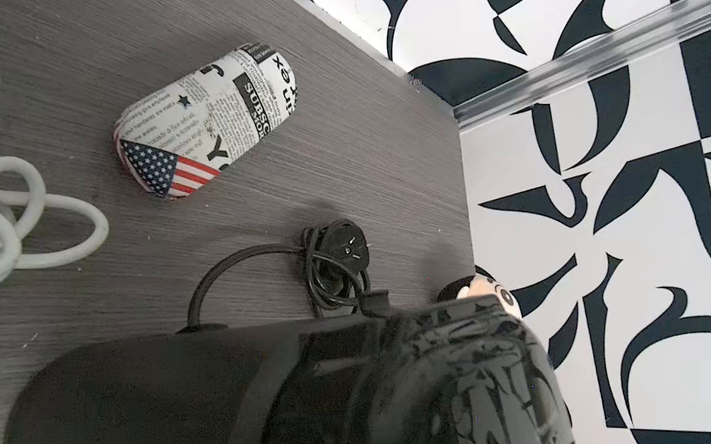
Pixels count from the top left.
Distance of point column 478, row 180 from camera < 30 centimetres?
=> no
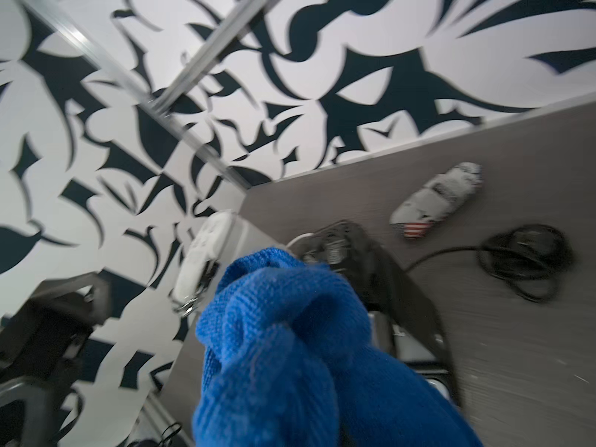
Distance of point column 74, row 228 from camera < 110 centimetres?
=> yes
